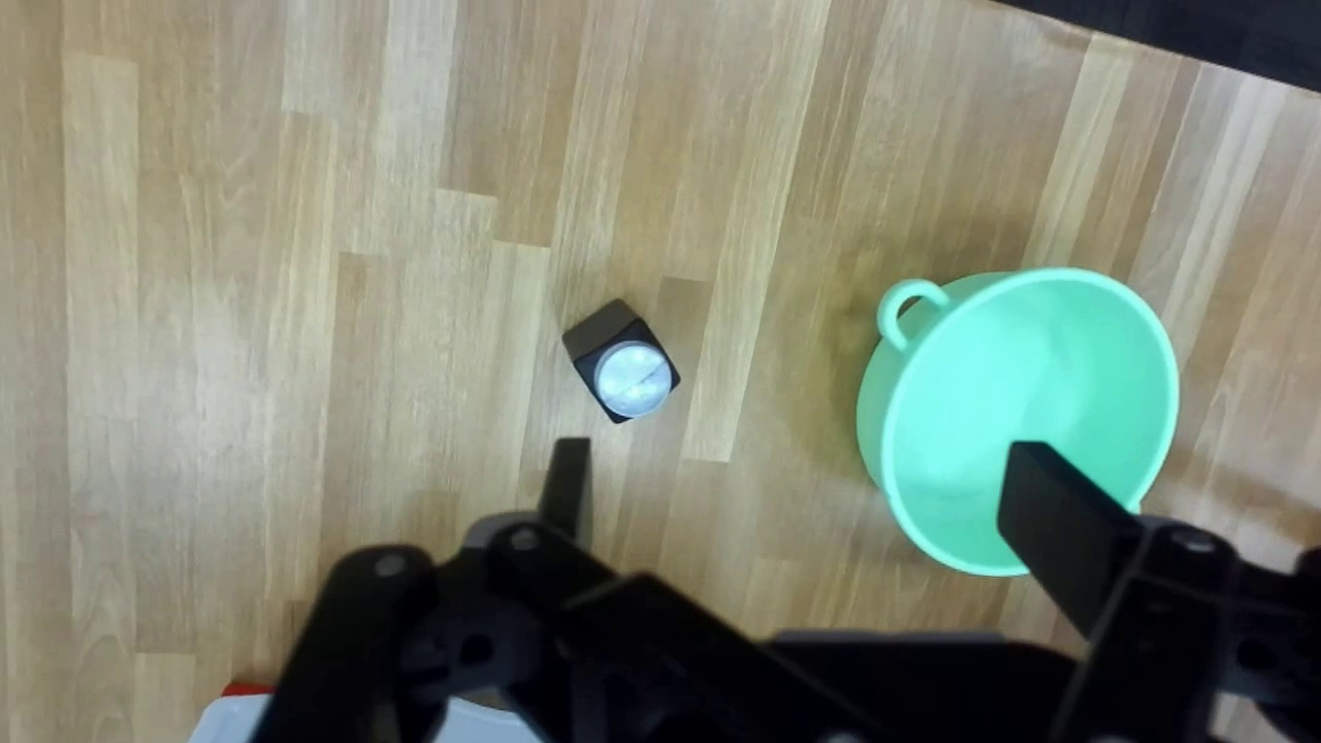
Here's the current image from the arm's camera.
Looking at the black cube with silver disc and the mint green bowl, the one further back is the mint green bowl.
